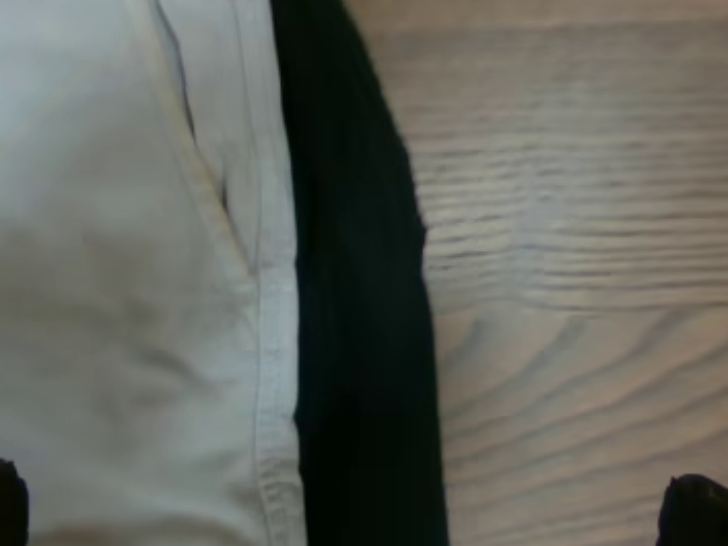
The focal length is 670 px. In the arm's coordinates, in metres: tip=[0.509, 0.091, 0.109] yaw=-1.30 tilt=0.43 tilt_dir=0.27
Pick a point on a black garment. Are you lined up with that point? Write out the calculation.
Black garment: pixel (368, 411)
Where the gripper would land: (346, 364)
Offset right in the picture ~ 0.006 m
Offset up in the picture ~ -0.014 m
Picture right, in the arm's axes = (cos(yaw), sin(yaw)) = (cos(-1.30), sin(-1.30)) = (0.267, -0.964)
Picture up, in the arm's axes = (-sin(yaw), cos(yaw)) = (0.964, 0.267)
Move = offset right * picture right + offset up * picture up = 0.006 * (0.267, -0.964) + (-0.014) * (0.964, 0.267) = (-0.012, -0.010) m
Goal = tip + move = (0.509, 0.091) + (-0.012, -0.010) = (0.497, 0.081) m
Distance to move = sqrt((-0.012)**2 + (-0.010)**2) = 0.016 m
Lined up (within 0.02 m)? 0.016 < 0.02, so yes
